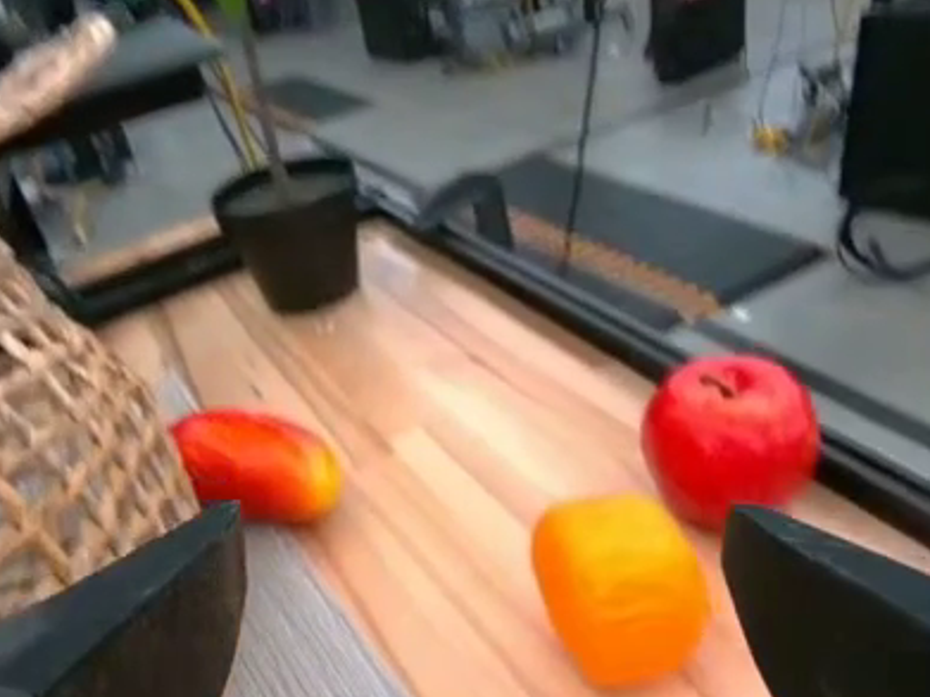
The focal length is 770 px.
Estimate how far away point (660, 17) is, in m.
3.582
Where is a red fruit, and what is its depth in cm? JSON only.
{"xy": [258, 462], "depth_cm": 40.6}
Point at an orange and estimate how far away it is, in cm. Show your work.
Position in the image: (617, 569)
Opposite edges: (594, 498), (654, 678)
Size in pixels = √((654 - 594)² + (678 - 498)²) = 190 px
Real size ≈ 7.2 cm
Depth = focal length × real size / size in pixels = 770 × 7.2 / 190 = 29.2 cm
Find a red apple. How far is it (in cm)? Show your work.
Position in the image: (729, 422)
Opposite edges: (649, 467), (813, 402)
Size in pixels = √((813 - 649)² + (467 - 402)²) = 176 px
Real size ≈ 7.8 cm
Depth = focal length × real size / size in pixels = 770 × 7.8 / 176 = 34.1 cm
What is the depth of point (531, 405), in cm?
48.1
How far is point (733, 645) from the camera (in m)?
0.322
